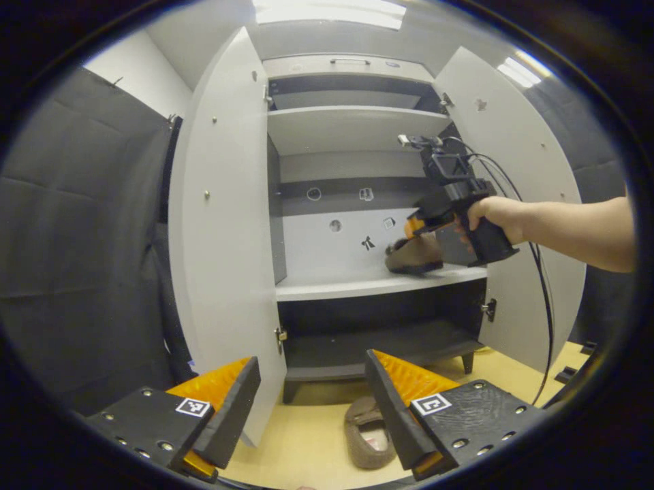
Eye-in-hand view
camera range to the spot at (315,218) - 669 millimetres.
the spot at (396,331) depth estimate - 571 millimetres.
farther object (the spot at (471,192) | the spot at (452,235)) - The spot at (452,235).
